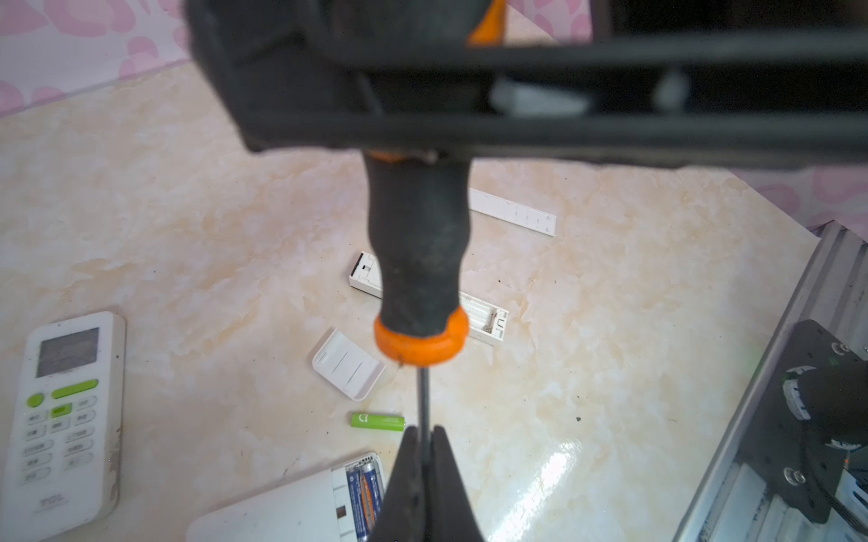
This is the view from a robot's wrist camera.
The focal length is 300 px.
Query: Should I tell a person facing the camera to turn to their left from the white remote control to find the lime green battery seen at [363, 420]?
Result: Yes.
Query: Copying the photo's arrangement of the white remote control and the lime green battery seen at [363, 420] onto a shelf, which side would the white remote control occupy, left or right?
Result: Left.
